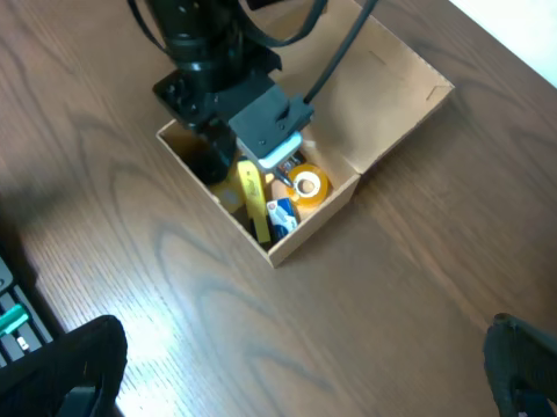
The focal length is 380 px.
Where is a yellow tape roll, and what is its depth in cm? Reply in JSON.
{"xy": [309, 190], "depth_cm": 49.6}
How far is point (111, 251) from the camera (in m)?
0.48
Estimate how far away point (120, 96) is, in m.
0.55
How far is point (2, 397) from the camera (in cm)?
6.2
